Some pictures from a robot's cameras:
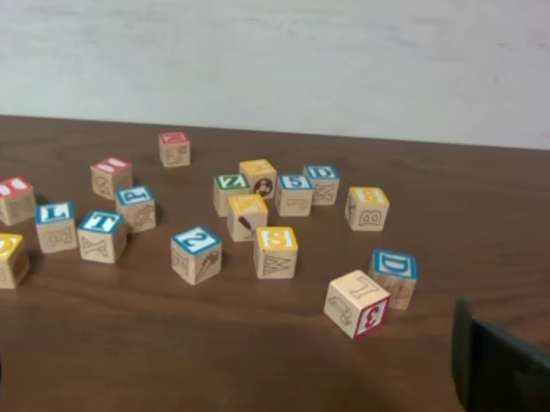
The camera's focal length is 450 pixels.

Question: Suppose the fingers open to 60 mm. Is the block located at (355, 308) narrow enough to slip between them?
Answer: yep

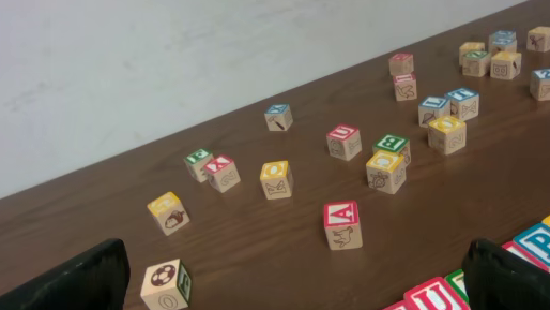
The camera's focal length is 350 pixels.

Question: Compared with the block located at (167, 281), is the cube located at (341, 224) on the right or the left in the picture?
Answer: right

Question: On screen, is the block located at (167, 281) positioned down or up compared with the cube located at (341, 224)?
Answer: down

